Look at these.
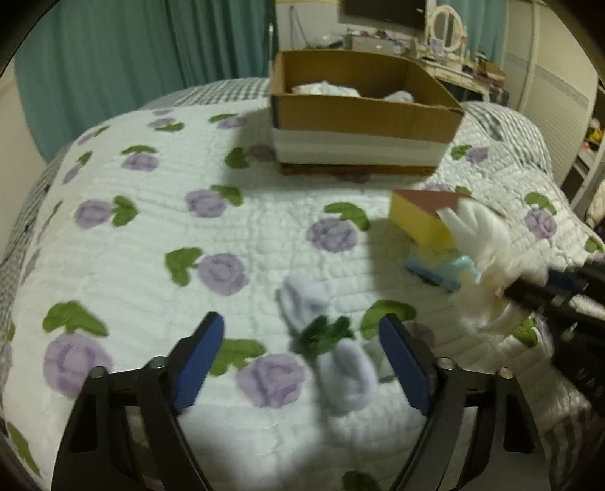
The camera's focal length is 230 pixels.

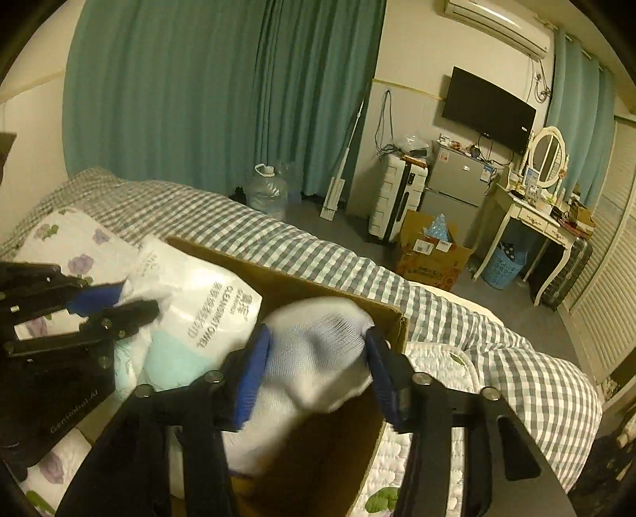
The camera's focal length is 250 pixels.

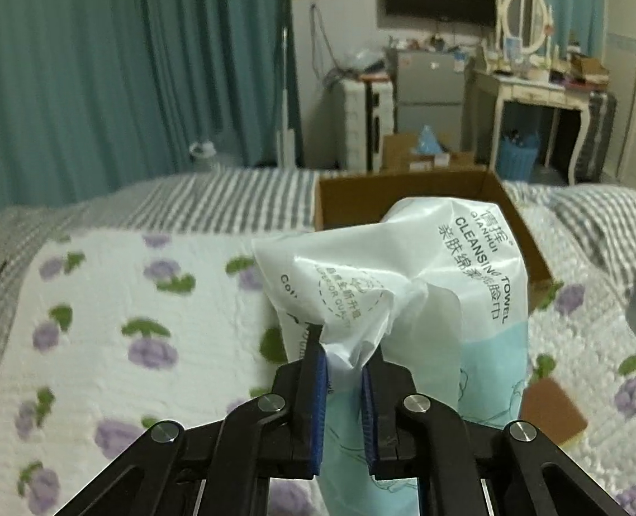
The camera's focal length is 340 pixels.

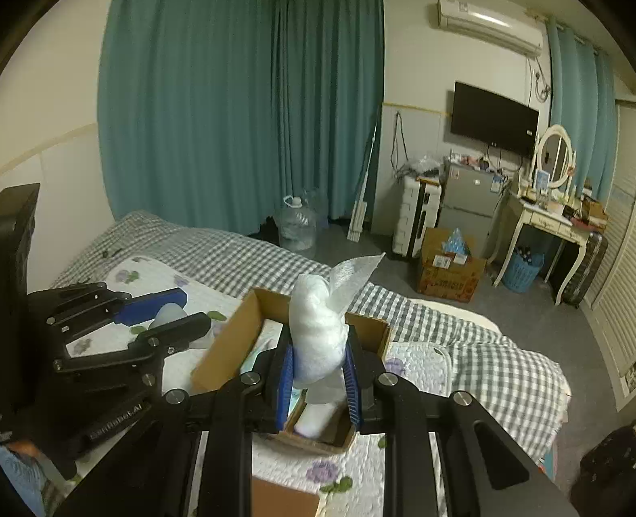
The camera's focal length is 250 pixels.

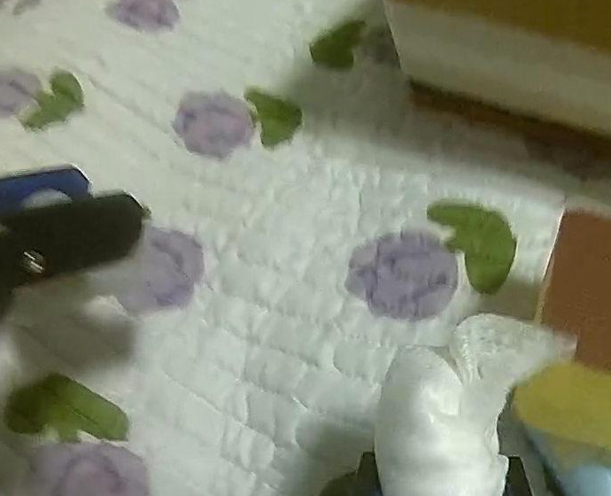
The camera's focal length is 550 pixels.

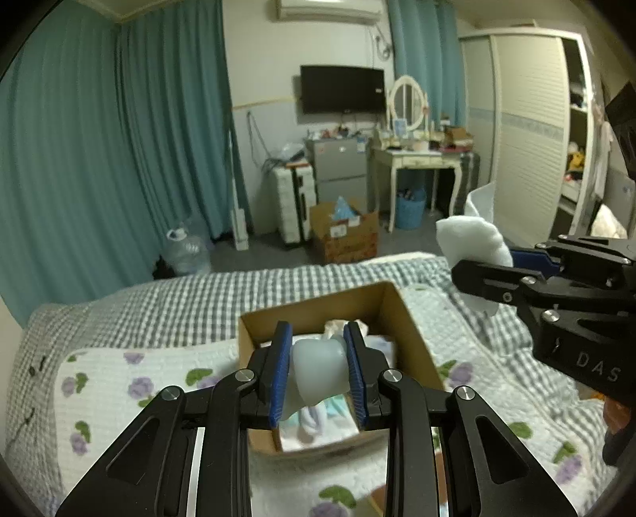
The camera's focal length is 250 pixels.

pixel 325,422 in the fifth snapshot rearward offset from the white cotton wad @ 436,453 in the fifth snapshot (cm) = 8.7
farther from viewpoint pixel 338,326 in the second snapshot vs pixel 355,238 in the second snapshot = pixel 355,238 in the second snapshot
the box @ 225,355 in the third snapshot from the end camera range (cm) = 33.8
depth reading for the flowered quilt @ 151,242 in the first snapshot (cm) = 16.9
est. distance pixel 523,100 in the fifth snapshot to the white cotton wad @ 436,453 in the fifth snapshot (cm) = 18.1
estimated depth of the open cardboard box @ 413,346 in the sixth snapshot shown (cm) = 29.2
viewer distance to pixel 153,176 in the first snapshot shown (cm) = 21.9
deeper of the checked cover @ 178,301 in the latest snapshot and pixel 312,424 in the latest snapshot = checked cover @ 178,301 in the latest snapshot
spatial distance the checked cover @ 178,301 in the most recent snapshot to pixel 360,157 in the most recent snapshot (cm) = 165.0
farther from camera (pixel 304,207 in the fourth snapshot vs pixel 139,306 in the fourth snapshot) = pixel 304,207 in the fourth snapshot
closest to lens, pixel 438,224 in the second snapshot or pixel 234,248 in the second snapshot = pixel 234,248 in the second snapshot
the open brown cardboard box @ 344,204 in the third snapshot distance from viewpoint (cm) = 41.3
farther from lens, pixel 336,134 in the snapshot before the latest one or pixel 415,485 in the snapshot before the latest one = pixel 336,134 in the snapshot before the latest one
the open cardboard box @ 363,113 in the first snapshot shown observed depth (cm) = 19.2
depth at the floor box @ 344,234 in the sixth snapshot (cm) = 157.4
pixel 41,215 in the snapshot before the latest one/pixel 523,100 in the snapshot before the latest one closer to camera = pixel 41,215 in the snapshot before the latest one
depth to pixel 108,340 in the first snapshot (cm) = 10.0
